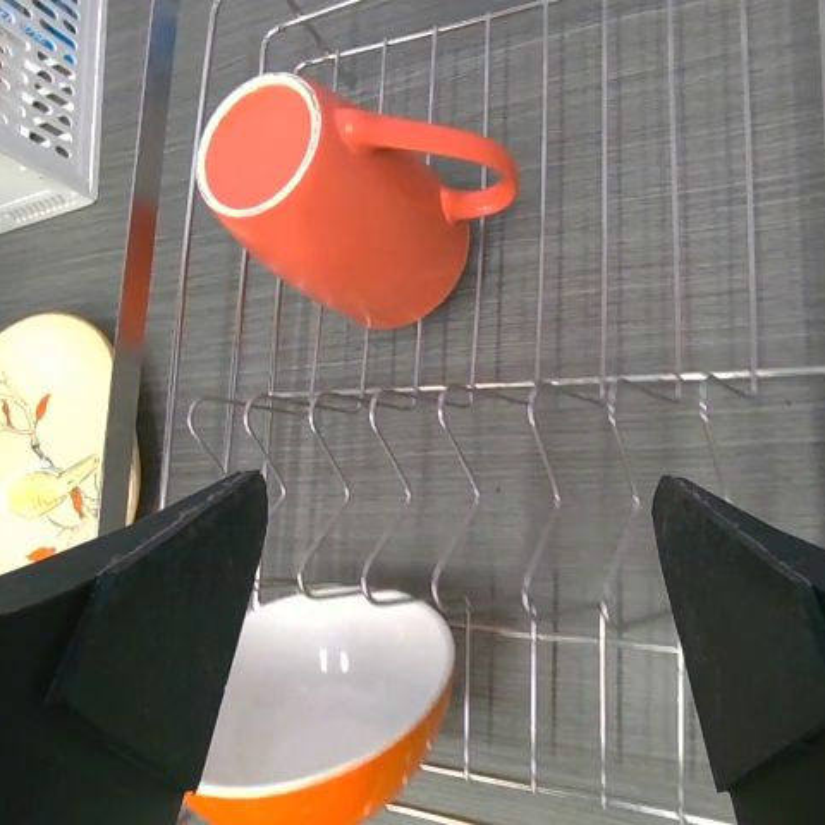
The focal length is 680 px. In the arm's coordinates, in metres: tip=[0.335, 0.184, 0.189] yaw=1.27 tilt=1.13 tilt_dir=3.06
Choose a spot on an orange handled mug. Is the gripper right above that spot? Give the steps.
Orange handled mug: at (318, 181)
Where the gripper would land: (617, 524)
Gap right in the picture: about -0.072 m
Gap up in the picture: about 0.113 m
Picture right, in the arm's axes = (cos(yaw), sin(yaw)) = (cos(1.27), sin(1.27)) = (0.296, 0.955)
Picture up, in the arm's axes = (-sin(yaw), cos(yaw)) = (-0.955, 0.296)
Move = gap right * picture right + gap up * picture up = -0.072 * (0.296, 0.955) + 0.113 * (-0.955, 0.296) = (-0.129, -0.035) m
New position = tip + move = (0.335, 0.184) + (-0.129, -0.035) = (0.206, 0.149) m
Distance to move = sqrt((-0.129)^2 + (-0.035)^2) = 0.134 m
Lined up (within 0.02 m)? 0.134 >= 0.02, so no
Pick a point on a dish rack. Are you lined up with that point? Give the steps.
Dish rack: at (734, 291)
Where the gripper would land: (617, 524)
Gap right in the picture: about 0.056 m
Gap up in the picture: about 0.100 m
Picture right, in the arm's axes = (cos(yaw), sin(yaw)) = (cos(1.27), sin(1.27)) = (0.296, 0.955)
Picture up, in the arm's axes = (-sin(yaw), cos(yaw)) = (-0.955, 0.296)
Move = gap right * picture right + gap up * picture up = 0.056 * (0.296, 0.955) + 0.100 * (-0.955, 0.296) = (-0.079, 0.083) m
New position = tip + move = (0.335, 0.184) + (-0.079, 0.083) = (0.256, 0.267) m
Distance to move = sqrt((-0.079)^2 + 0.083^2) = 0.115 m
Lined up (within 0.02 m)? 0.115 >= 0.02, so no
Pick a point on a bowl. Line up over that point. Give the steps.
Bowl: at (337, 691)
Where the gripper would land: (617, 524)
Gap right in the picture: about -0.104 m
Gap up in the picture: about -0.070 m
Picture right, in the arm's axes = (cos(yaw), sin(yaw)) = (cos(1.27), sin(1.27)) = (0.296, 0.955)
Picture up, in the arm's axes = (-sin(yaw), cos(yaw)) = (-0.955, 0.296)
Move = gap right * picture right + gap up * picture up = -0.104 * (0.296, 0.955) + (-0.070) * (-0.955, 0.296) = (0.036, -0.120) m
New position = tip + move = (0.335, 0.184) + (0.036, -0.120) = (0.371, 0.064) m
Distance to move = sqrt(0.036^2 + (-0.120)^2) = 0.125 m
Lined up before the move (within 0.02 m)? 0.125 >= 0.02, so no
